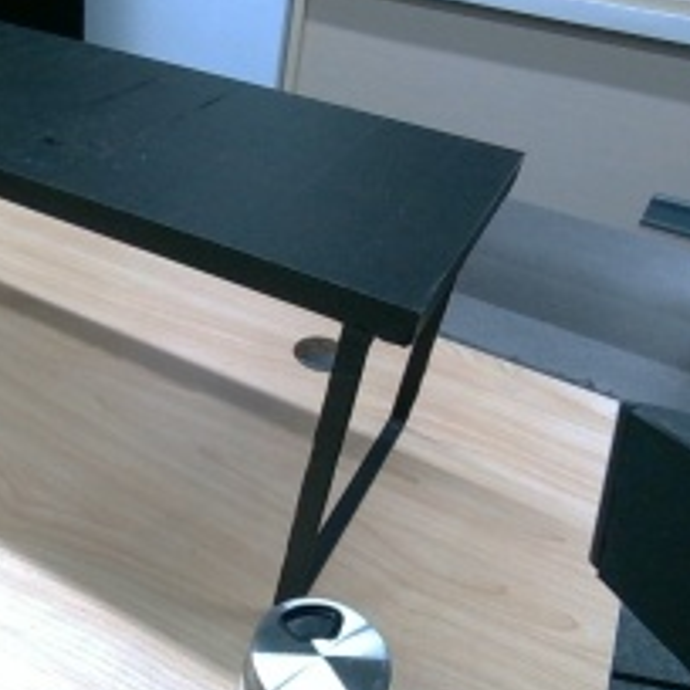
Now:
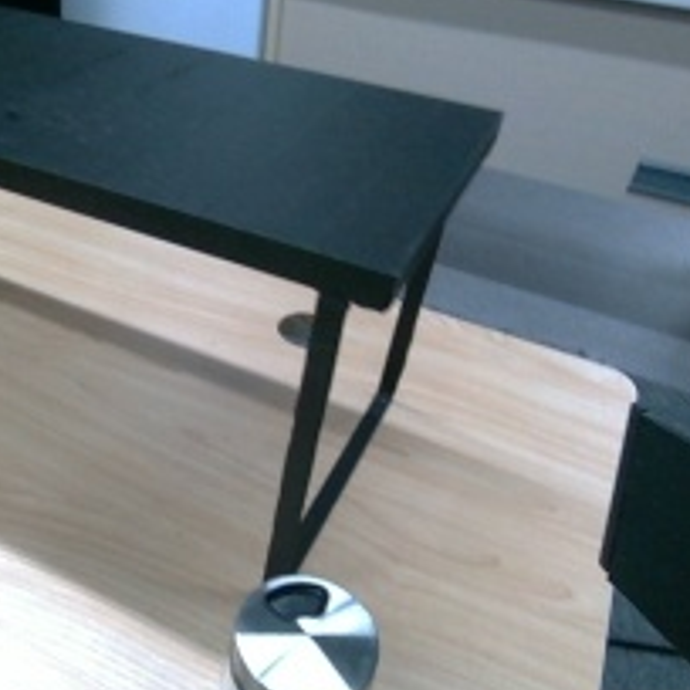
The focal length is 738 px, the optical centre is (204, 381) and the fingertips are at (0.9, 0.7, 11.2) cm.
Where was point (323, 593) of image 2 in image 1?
[337, 616]
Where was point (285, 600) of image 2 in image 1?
[300, 621]
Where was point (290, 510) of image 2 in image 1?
[305, 532]
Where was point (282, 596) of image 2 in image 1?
[297, 617]
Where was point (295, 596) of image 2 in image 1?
[310, 618]
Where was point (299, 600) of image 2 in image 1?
[314, 621]
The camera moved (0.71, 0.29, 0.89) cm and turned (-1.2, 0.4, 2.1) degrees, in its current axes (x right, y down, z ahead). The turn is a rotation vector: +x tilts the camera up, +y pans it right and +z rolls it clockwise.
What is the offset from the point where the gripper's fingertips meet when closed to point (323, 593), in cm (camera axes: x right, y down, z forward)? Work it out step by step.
Same point in image 1: (337, 616)
Lens distortion: small
Corrected for the turn = (337, 616) rotated by (1.2, -0.4, -2.1) degrees = (339, 594)
Parallax in x = 339 − 323 = 16 px
Pixels from centre = 339 − 204 = 135 px
Depth = (focal length × move right − pixels from centre × move ahead) / parallax = (738 × 0.71 − 135 × 0.89) / 16 = (523.98 − 120.15) / 16 = 403.83 / 16 = 25.2 cm
Right of the camera = (x − centre x) × depth / focal length = (323 − 204) × 25.2 / 738 = 4.1 cm
Down from the camera = (y − centre y) × depth / focal length = (593 − 381) × 25.2 / 738 = 7.2 cm
From the fingertips = (right, down, depth) − fingertips = (4.1, 7.2, 25.2) − (0.9, 0.7, 11.2) = (3.2, 6.5, 14.0) cm
If I closed now, would that point be between the fingertips? no
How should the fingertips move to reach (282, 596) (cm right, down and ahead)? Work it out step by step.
Same point in image 1: (297, 617)
Lens distortion: small
Corrected for the turn = (297, 617) rotated by (1.2, -0.4, -2.1) degrees = (299, 596)
Parallax in x = 299 − 282 = 17 px
Pixels from centre = 299 − 204 = 95 px
Depth = (focal length × move right − pixels from centre × move ahead) / parallax = (738 × 0.71 − 95 × 0.89) / 17 = (523.98 − 84.55) / 17 = 439.43 / 17 = 25.8 cm
Right of the camera = (x − centre x) × depth / focal length = (282 − 204) × 25.8 / 738 = 2.7 cm
Down from the camera = (y − centre y) × depth / focal length = (596 − 381) × 25.8 / 738 = 7.5 cm
From the fingertips = (right, down, depth) − fingertips = (2.7, 7.5, 25.8) − (0.9, 0.7, 11.2) = (1.8, 6.8, 14.6) cm
If I closed now, would that point be between the fingertips? no
